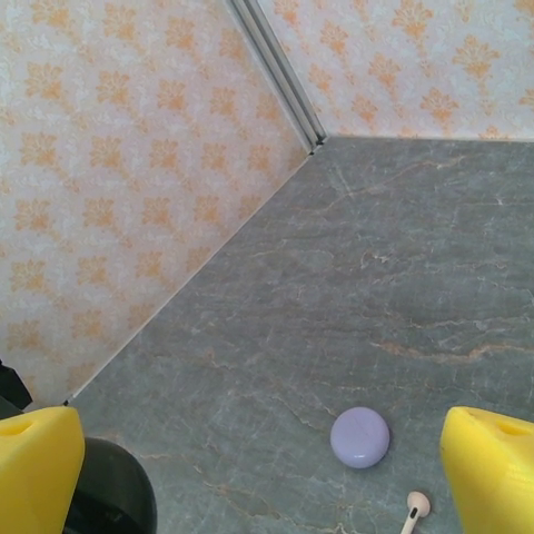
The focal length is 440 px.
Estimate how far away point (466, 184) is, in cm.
52.0
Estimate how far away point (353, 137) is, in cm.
75.4
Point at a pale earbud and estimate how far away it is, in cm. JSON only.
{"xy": [415, 510], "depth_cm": 30.5}
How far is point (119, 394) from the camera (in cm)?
59.9
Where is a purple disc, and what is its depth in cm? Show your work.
Location: (361, 436)
Edge pixels: (360, 407), (360, 468)
Apparent span = 468 - 407 = 61 px
True span ≈ 4.8 cm
Depth = focal length × true span / apparent span = 440 × 4.8 / 61 = 34.6 cm
